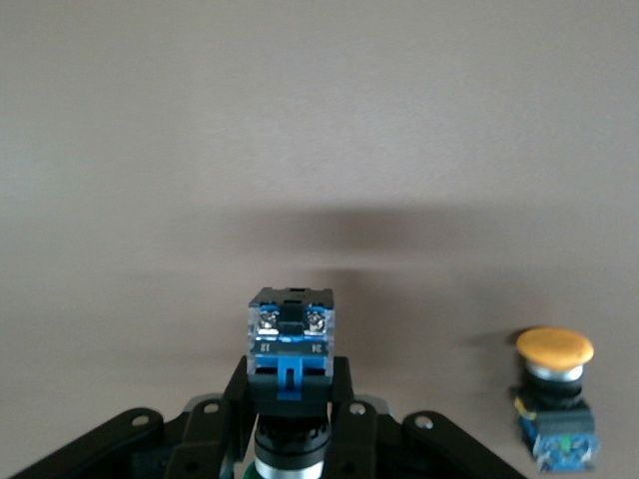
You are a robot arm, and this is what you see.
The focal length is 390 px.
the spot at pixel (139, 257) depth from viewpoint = 26.3 cm
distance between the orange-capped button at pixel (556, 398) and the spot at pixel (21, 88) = 39.0 cm
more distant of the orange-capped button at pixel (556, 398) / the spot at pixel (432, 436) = the orange-capped button at pixel (556, 398)
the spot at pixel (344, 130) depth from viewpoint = 23.9 cm
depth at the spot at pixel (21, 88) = 25.3 cm
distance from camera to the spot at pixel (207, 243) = 25.8 cm
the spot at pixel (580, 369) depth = 22.1 cm
